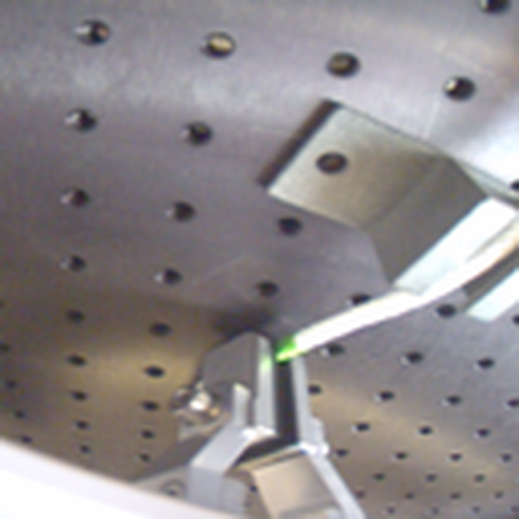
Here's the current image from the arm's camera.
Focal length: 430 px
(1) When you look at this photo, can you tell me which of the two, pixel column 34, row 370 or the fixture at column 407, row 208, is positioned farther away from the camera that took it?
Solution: Pixel column 34, row 370 is deeper.
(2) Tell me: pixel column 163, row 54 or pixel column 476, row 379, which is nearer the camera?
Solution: Pixel column 163, row 54 is in front.
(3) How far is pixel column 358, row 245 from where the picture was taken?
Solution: I'd say 13.1 cm.
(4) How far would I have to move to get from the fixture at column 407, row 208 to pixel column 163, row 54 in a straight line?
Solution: My estimate is 6.4 cm.
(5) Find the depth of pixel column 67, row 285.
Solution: Pixel column 67, row 285 sits about 14.3 cm away.
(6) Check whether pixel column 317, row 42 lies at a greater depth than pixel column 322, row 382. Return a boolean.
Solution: false
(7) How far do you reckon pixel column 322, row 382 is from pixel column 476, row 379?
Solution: About 5.0 cm, straight-line.
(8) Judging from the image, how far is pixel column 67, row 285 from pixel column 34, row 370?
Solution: 5.2 cm or so.
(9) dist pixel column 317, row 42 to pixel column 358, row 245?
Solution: The distance is about 6.1 cm.
